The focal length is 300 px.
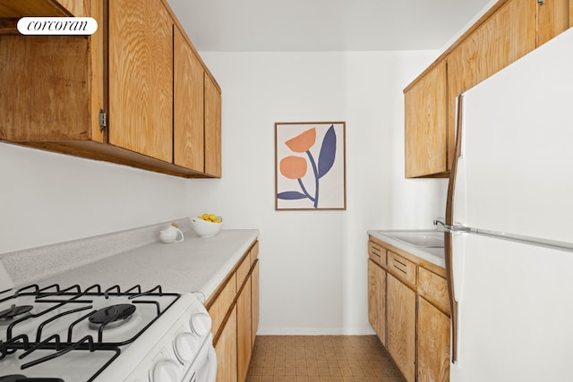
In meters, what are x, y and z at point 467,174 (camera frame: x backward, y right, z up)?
(-1.22, 0.74, 0.07)

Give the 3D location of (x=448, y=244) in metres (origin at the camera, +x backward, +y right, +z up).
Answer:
(-1.33, 0.71, -0.24)

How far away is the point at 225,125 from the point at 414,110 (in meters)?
1.69

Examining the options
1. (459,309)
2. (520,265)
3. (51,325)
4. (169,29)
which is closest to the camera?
(51,325)

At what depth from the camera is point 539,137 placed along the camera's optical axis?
34.2 inches

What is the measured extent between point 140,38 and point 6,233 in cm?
88

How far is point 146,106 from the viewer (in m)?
1.31

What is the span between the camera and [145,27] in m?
1.28

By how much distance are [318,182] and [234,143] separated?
0.87 meters

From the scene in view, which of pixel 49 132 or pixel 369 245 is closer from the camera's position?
pixel 49 132

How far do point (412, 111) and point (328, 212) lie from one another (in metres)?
1.16

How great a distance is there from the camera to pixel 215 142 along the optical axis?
2.56 meters

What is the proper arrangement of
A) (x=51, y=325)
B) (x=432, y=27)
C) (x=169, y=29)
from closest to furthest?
(x=51, y=325) → (x=169, y=29) → (x=432, y=27)

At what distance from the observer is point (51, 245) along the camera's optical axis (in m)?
1.19

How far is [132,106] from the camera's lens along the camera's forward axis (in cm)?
118

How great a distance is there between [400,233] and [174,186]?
6.63 feet

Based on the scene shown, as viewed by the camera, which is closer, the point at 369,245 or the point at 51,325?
the point at 51,325

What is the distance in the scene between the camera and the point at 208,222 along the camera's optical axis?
2242 millimetres

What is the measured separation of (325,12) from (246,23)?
2.04 ft

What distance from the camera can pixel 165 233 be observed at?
1.94 metres

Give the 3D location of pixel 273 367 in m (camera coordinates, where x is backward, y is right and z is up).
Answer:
(-2.26, -0.10, -1.33)

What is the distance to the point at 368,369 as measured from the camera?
222 cm
